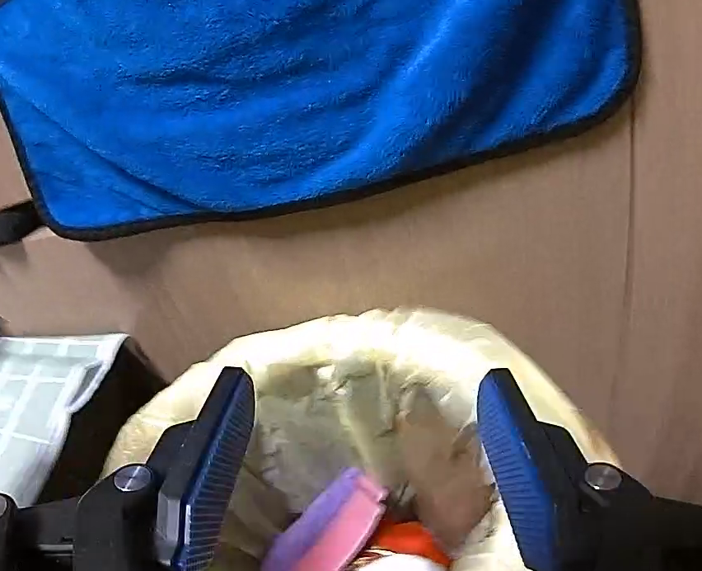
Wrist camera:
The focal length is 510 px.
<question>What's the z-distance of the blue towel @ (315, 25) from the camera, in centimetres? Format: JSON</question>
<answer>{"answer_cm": 20.9}</answer>
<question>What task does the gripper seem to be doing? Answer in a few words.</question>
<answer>Dropping items into a bin</answer>
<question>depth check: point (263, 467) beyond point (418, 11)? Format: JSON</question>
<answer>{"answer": true}</answer>
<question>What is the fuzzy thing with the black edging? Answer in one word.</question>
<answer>Towel</answer>
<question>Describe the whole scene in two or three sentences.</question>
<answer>An open gripper with two ridged blue fingers is over a round container lined with a pale yellowish bag, which holds purple, pink, red and white items. A bright blue fuzzy cloth with black edging lies on the brown surface beyond it. Part of a pale checked cloth shows at the left.</answer>
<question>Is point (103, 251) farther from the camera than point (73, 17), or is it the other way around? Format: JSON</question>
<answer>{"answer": "point (103, 251)"}</answer>
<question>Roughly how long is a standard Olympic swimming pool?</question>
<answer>A standard Olympic swimming pool is 50 metres long.</answer>
